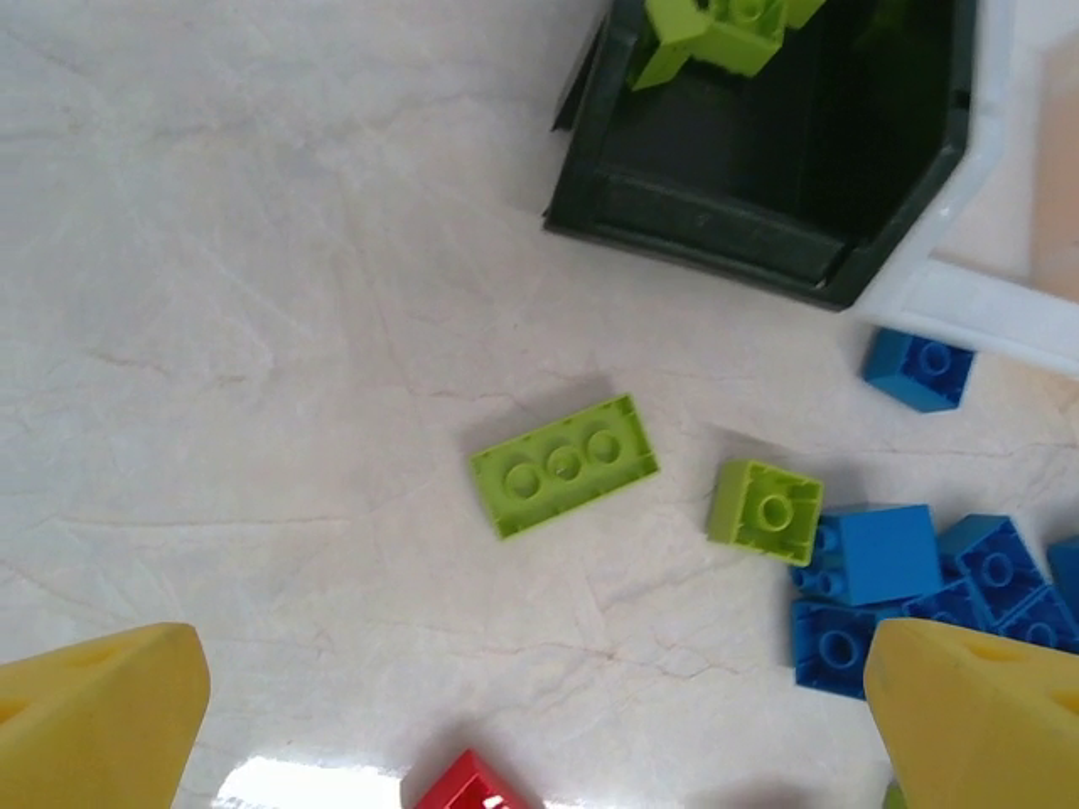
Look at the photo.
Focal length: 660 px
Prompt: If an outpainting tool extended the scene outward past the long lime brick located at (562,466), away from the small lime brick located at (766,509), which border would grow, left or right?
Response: left

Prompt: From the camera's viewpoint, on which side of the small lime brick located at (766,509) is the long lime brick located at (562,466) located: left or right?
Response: left

